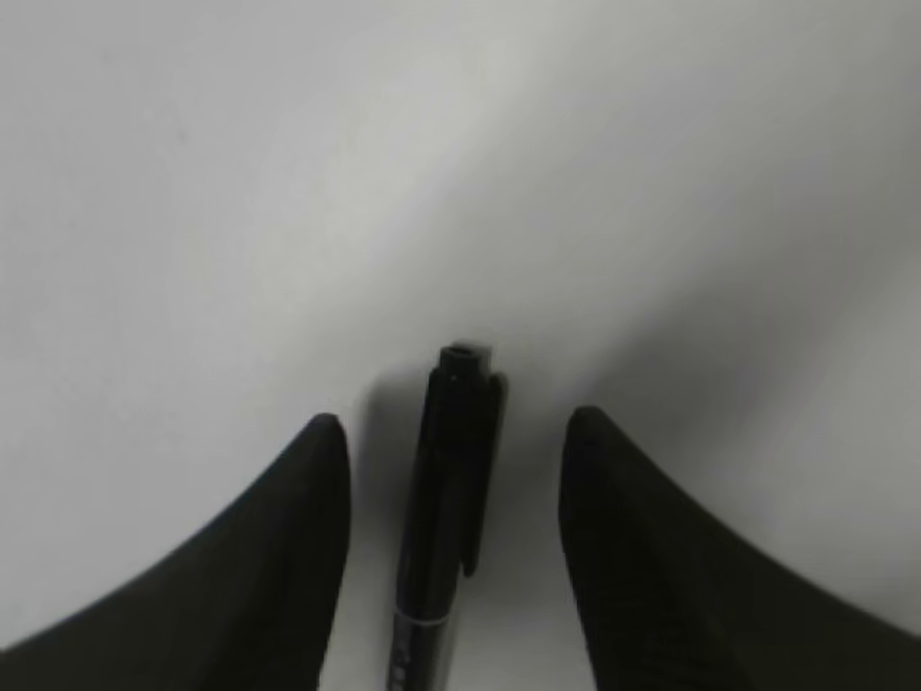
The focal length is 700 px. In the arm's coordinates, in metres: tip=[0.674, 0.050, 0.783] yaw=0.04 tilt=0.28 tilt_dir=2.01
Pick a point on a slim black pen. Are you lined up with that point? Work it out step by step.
Slim black pen: pixel (445, 506)
Where the gripper would land: (459, 454)
Gap right in the picture ≈ -0.002 m
Gap up in the picture ≈ -0.010 m
Picture right, in the arm's axes = (cos(yaw), sin(yaw)) = (cos(0.04), sin(0.04)) = (0.999, 0.040)
Picture up, in the arm's axes = (-sin(yaw), cos(yaw)) = (-0.040, 0.999)
Move = gap right × picture right + gap up × picture up = -0.002 × (0.999, 0.040) + (-0.010) × (-0.040, 0.999) = (-0.002, -0.010) m
Goal = tip + move = (0.674, 0.050) + (-0.002, -0.010) = (0.672, 0.040) m
Distance to move = √((-0.002)² + (-0.010)²) = 0.010 m
Lined up (within 0.02 m)? 0.010 < 0.02, so yes
